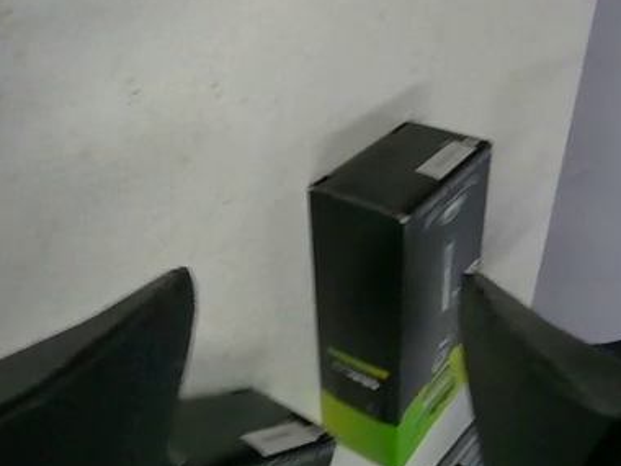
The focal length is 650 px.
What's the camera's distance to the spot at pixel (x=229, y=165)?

about 265 mm

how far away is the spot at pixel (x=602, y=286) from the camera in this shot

about 768 mm

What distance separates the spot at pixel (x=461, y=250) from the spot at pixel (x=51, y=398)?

about 299 mm

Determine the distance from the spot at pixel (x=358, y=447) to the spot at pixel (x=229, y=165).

about 210 mm

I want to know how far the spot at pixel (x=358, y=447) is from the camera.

about 390 mm

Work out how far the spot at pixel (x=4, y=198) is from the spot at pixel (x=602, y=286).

about 733 mm

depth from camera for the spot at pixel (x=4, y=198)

about 192 mm

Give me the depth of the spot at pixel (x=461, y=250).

about 356 mm

